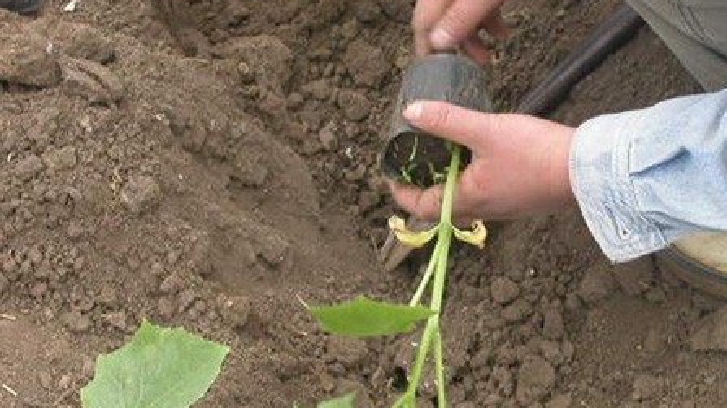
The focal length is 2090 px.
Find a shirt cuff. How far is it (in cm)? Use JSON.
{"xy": [610, 189], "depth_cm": 147.2}
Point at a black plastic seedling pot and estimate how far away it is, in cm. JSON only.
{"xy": [420, 145], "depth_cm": 158.7}
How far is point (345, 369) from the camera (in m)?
1.653
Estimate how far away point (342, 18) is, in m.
1.905
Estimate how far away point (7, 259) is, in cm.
157.6
